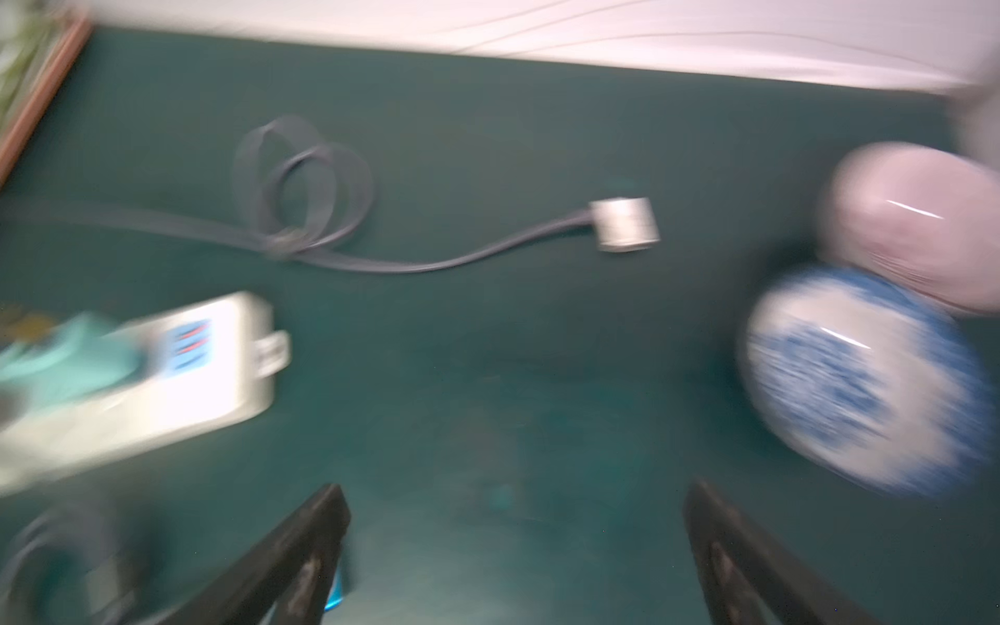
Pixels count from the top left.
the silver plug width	55mm
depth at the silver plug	297mm
